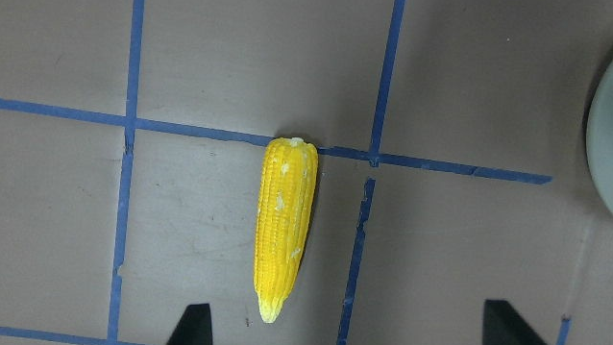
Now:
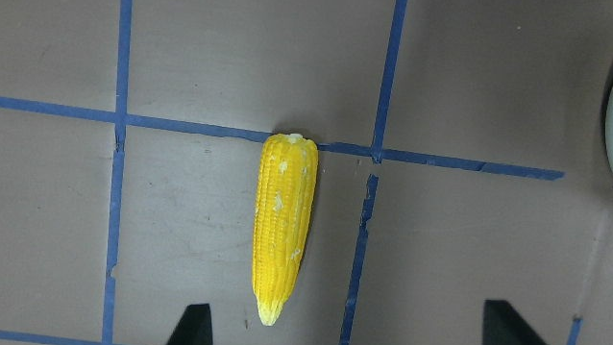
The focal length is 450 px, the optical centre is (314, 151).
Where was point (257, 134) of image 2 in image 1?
[259, 138]
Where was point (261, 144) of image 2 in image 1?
[264, 148]
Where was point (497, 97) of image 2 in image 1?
[488, 105]
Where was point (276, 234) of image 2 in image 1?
[277, 234]
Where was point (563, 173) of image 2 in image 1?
[551, 177]
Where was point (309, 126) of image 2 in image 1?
[310, 130]
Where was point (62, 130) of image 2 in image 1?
[74, 133]
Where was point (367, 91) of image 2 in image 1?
[365, 98]
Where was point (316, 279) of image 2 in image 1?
[315, 278]
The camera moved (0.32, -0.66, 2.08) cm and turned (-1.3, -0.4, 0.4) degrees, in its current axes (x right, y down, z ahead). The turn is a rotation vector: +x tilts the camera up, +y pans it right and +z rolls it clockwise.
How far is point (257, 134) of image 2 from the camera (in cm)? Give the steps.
Match in image 1: (259, 138)
Lens distortion: small
Corrected for the turn = (259, 138) rotated by (1.3, 0.4, -0.4) degrees = (262, 128)
Parallax in y = 128 - 134 = -6 px, too small to triangulate
Estimated depth ~ 41.8 cm
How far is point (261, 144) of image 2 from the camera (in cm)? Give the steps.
Match in image 1: (264, 148)
Lens distortion: small
Corrected for the turn = (264, 148) rotated by (1.3, 0.4, -0.4) degrees = (267, 138)
Parallax in x = 267 - 261 = 6 px, too small to triangulate
Estimated depth ~ 42.1 cm
